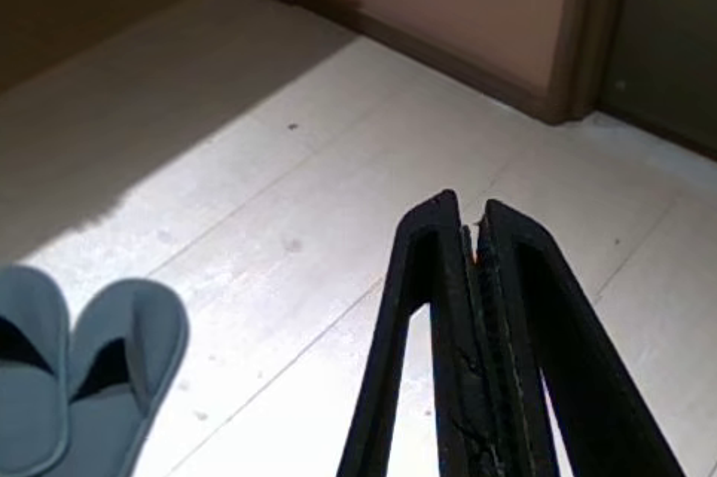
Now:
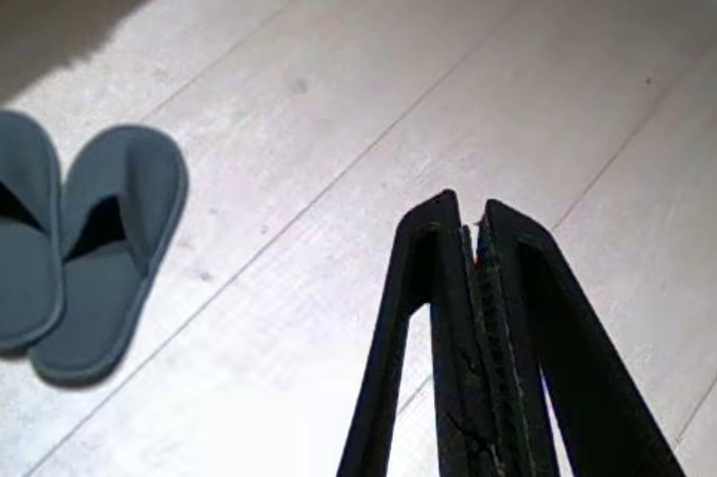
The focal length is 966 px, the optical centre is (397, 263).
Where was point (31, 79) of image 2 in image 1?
[45, 239]
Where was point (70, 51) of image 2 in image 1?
[82, 215]
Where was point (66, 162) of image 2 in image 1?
[74, 312]
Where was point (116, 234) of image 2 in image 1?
[121, 376]
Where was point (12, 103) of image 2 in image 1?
[27, 259]
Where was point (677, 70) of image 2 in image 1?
[641, 232]
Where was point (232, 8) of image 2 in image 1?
[233, 178]
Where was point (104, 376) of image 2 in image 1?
out of view
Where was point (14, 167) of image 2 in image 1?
[27, 314]
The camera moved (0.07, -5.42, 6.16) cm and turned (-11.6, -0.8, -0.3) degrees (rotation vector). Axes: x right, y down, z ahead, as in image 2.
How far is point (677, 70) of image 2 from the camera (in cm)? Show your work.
Match in image 1: (641, 232)
Lens distortion: small
Corrected for the turn = (641, 232) rotated by (11.6, 0.8, 0.3) degrees = (663, 33)
Parallax in y = 33 − 70 = -37 px
Pixels from centre = 33 − 263 = -230 px
Depth = (focal length × move down − pixels from centre × move ahead) ÷ parallax = (966 × (-5.42) − (-230) × 6.16) ÷ (-37) = (-5235.72 − (-1416.8)) ÷ (-37) = -3818.92 ÷ (-37) = 103.2 cm
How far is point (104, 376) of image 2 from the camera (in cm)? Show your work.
Match in image 1: out of view, so can't triangulate
Estimated depth ≈ 81.5 cm
